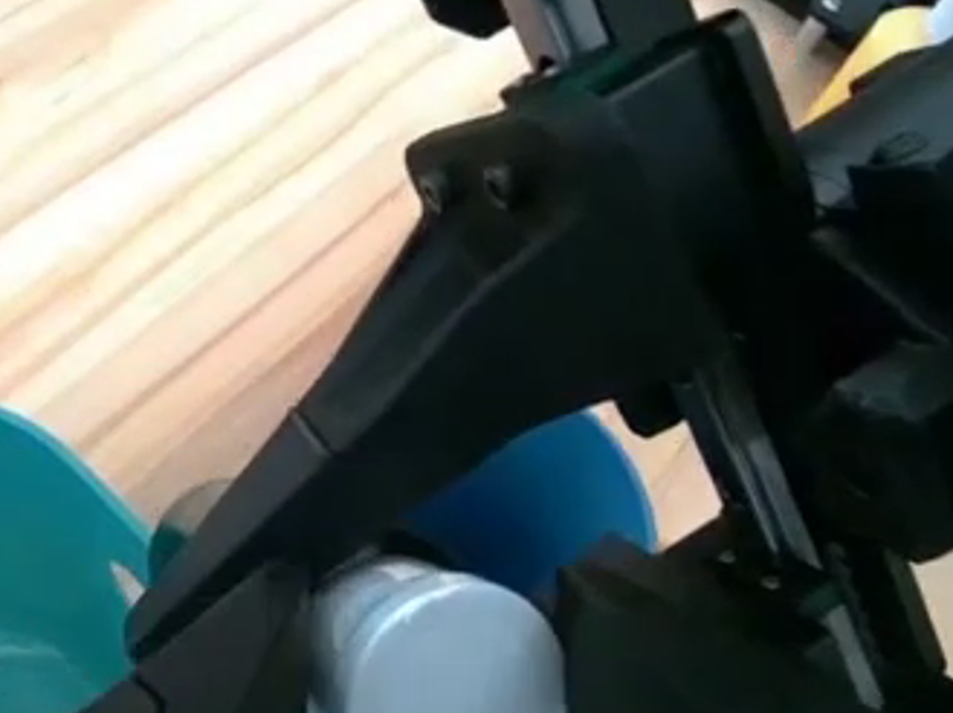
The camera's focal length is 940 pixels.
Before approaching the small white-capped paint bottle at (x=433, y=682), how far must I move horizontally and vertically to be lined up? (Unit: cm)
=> The move is 0.2 cm left and 0.2 cm down.
